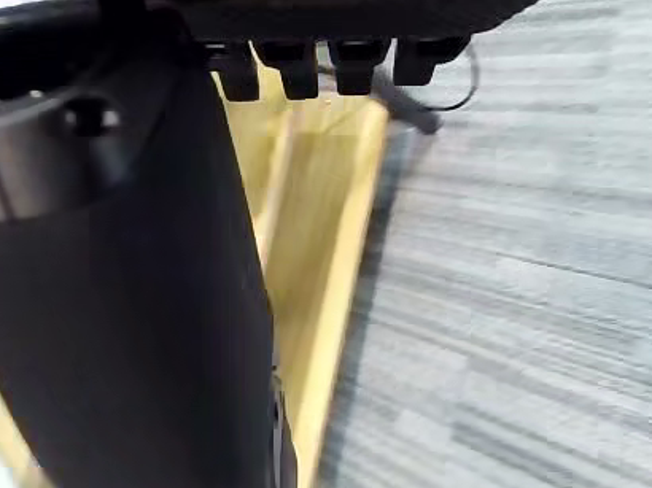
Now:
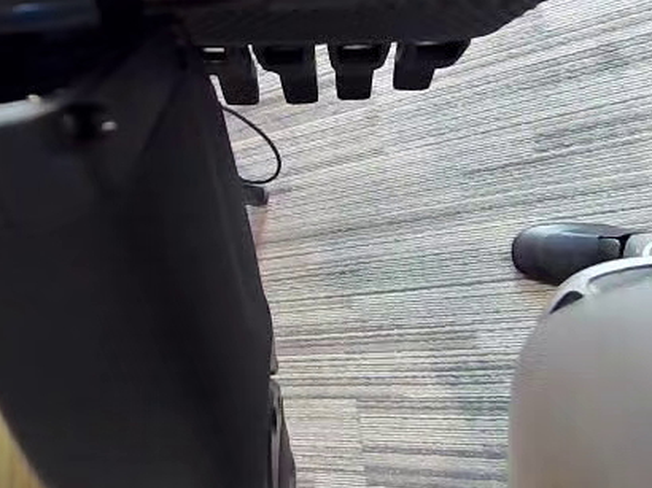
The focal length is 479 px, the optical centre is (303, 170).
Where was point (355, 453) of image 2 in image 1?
[448, 406]
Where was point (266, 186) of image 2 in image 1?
[441, 115]
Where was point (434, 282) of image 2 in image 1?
[608, 271]
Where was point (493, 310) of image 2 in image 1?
out of view
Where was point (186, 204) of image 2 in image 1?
on the gripper
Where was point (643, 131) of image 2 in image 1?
out of view
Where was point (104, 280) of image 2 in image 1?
on the gripper
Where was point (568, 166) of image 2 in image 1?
out of view
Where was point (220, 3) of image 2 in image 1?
on the gripper
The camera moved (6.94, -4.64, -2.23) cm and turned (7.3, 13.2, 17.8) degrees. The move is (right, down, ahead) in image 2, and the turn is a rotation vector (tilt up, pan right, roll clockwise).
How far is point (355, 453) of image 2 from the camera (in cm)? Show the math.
In image 1: (448, 406)
Lens distortion: small
Corrected for the turn = (448, 406) rotated by (-7.3, -13.2, -17.8) degrees = (415, 428)
Parallax in x = 415 - 355 = 60 px
Pixels from centre = 415 - 303 = 112 px
Depth = (focal length * move right - pixels from centre * move ahead) / parallax = (479 * 6.94 - 112 * (-2.23)) / 60 = (3324.26 - (-249.76)) / 60 = 3574.02 / 60 = 59.6 cm
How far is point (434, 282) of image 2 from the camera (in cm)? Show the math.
In image 1: (608, 271)
Lens distortion: small
Corrected for the turn = (608, 271) rotated by (-7.3, -13.2, -17.8) degrees = (499, 246)
Parallax in x = 499 - 434 = 65 px
Pixels from centre = 499 - 303 = 196 px
Depth = (focal length * move right - pixels from centre * move ahead) / parallax = (479 * 6.94 - 196 * (-2.23)) / 65 = (3324.26 - (-437.08)) / 65 = 3761.34 / 65 = 57.9 cm
